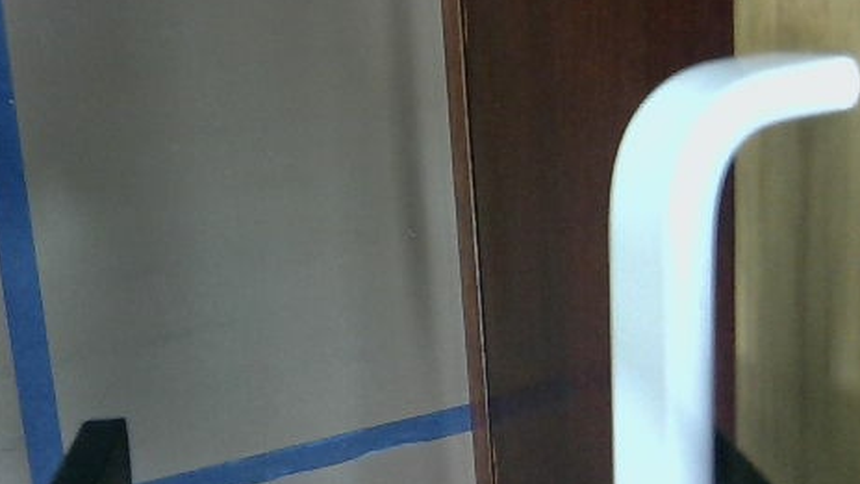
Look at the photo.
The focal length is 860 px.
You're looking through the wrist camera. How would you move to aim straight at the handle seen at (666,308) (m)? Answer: right: 0.040 m; up: 0.034 m
